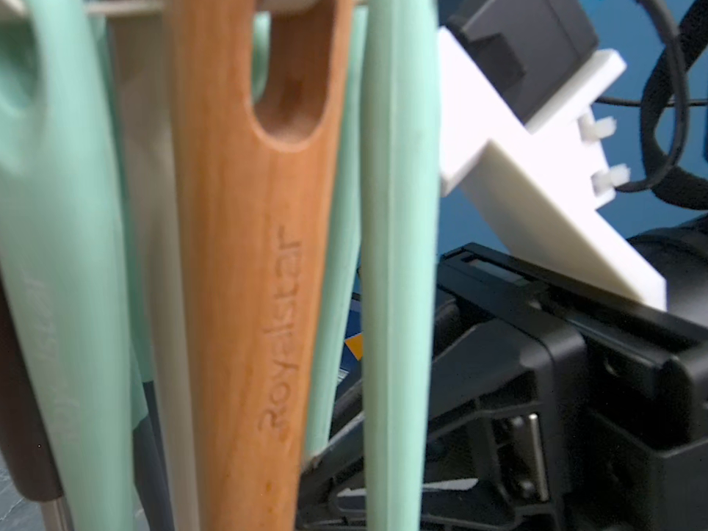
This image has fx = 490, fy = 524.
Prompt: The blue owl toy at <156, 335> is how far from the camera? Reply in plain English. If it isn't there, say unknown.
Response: unknown

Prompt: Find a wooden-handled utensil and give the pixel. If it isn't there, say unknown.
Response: <249, 274>

